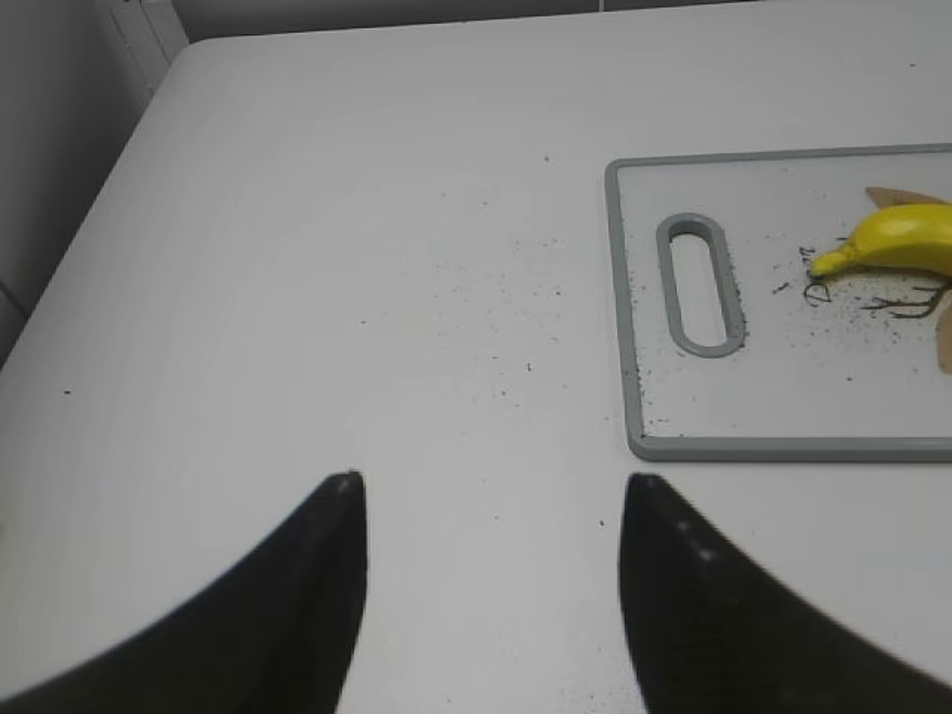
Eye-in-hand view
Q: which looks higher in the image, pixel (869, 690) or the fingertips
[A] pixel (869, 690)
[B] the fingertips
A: [B]
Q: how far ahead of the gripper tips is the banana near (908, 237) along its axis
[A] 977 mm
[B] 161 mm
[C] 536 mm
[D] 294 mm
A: [D]
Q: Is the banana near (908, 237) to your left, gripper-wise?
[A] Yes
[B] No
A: [B]
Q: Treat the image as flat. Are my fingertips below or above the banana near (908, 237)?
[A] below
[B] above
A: [A]
